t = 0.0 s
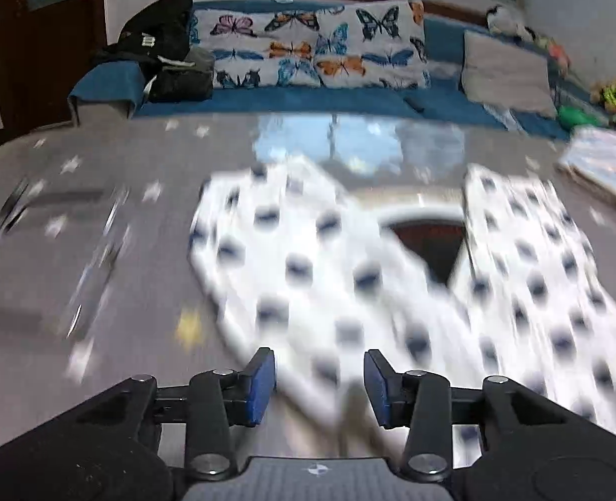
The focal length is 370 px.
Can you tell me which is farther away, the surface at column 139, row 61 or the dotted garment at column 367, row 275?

the surface at column 139, row 61

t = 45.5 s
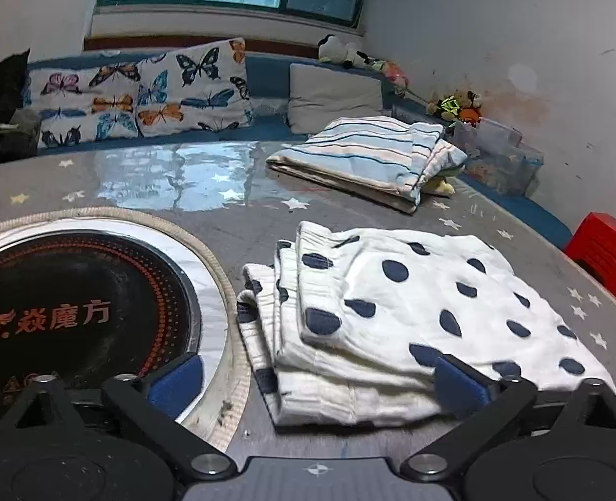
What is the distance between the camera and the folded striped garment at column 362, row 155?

47.3 centimetres

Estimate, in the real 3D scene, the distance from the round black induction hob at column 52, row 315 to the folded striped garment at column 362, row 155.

39.8 centimetres

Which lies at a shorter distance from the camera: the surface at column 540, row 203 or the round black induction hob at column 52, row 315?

the round black induction hob at column 52, row 315

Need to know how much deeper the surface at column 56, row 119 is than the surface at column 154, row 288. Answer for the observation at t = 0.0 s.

177.2 centimetres

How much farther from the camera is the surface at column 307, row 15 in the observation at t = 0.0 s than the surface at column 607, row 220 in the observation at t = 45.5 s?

42.2 centimetres

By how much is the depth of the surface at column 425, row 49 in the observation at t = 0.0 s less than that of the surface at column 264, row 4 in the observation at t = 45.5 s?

71.4 centimetres

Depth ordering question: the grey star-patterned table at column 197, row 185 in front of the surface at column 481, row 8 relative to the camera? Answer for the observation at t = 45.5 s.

yep

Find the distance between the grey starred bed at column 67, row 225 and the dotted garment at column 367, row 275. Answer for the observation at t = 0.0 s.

26.9 centimetres

